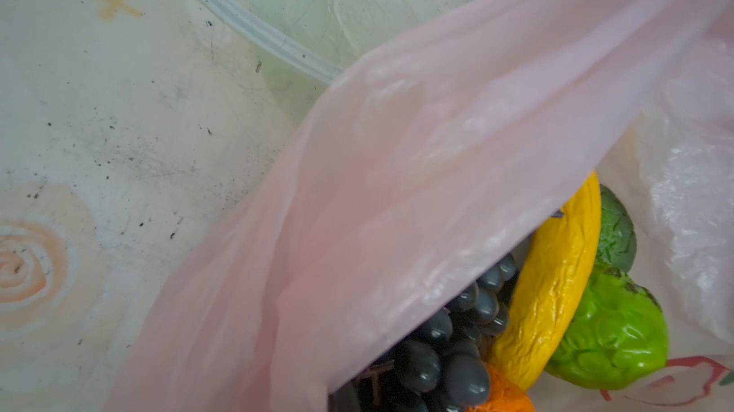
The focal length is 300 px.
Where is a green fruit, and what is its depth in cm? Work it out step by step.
Position in the image: (612, 349)
Edges: (594, 388), (643, 288)
Span in the image = √((643 − 594)² + (388 − 288)²) = 111 px
Physical span ≈ 5.8 cm
Depth = focal length × physical span ÷ span in the image = 300 × 5.8 ÷ 111 = 15.7 cm
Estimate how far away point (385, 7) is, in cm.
25.2
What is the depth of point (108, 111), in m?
0.15
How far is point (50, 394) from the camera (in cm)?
11.9
